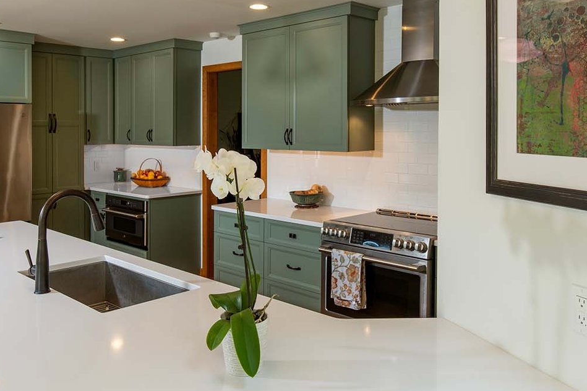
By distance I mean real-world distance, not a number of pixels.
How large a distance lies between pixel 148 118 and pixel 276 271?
7.59ft

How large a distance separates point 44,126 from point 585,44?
16.7ft

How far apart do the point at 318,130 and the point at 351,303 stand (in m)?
1.24

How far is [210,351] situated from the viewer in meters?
1.54

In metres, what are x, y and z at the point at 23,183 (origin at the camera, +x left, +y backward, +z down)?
(2.29, -4.88, -0.11)

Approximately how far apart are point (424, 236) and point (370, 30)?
161 cm

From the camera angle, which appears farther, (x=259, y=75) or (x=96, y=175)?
(x=96, y=175)

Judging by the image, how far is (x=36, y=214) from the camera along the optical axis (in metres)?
5.43

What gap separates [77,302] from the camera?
201 centimetres

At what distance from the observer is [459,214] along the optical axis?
1.74 meters

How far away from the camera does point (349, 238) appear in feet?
11.2

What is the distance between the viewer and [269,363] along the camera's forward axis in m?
1.46

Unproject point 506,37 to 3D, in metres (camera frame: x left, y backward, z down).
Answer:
(-0.54, -1.49, -0.40)

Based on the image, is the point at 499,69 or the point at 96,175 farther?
the point at 96,175

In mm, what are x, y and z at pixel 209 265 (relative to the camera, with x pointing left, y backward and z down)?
(793, -5457, 655)

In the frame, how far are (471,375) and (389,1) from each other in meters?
2.86

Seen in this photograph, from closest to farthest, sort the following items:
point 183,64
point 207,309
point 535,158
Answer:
point 535,158 → point 207,309 → point 183,64

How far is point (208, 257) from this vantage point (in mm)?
5455

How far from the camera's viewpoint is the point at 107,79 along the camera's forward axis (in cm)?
584

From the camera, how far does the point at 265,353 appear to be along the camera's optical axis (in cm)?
152

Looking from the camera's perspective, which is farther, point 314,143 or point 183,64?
point 183,64

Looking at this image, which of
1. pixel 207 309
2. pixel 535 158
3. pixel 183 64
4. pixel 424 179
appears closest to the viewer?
pixel 535 158

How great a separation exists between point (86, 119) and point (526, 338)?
5.12 meters
